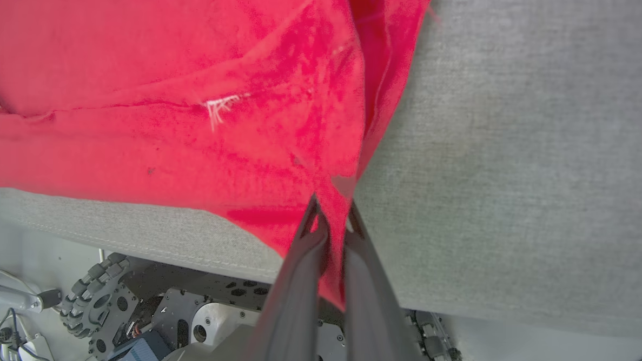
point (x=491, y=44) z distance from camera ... 10.5 cm
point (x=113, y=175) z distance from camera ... 16.6 cm
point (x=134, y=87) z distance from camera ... 14.9 cm
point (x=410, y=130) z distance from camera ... 11.8 cm
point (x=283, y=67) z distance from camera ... 12.0 cm
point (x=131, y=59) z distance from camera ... 15.0 cm
